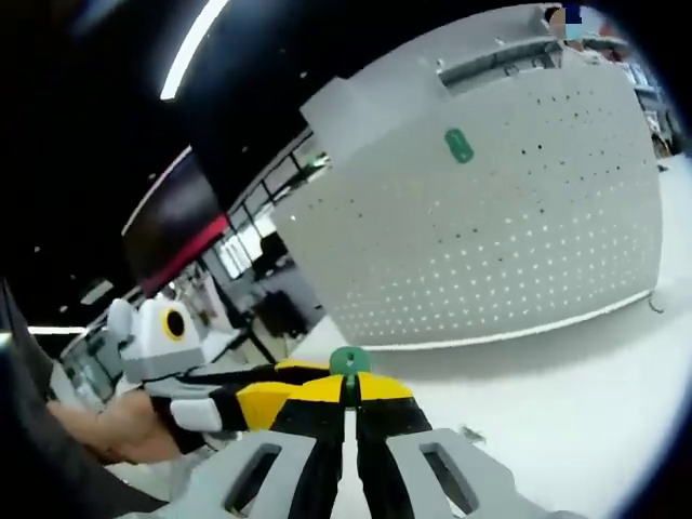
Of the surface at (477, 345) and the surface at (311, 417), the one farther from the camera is the surface at (477, 345).
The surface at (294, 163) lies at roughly 374.0 cm from the camera.
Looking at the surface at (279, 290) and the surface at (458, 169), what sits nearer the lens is the surface at (458, 169).
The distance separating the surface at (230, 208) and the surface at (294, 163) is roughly 227.9 cm.
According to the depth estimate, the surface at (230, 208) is 491.4 cm from the camera.
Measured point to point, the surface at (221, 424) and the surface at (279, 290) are 272.5 cm apart.
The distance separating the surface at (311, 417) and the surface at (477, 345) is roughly 38.1 cm.
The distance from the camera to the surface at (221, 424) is 9.7 cm.
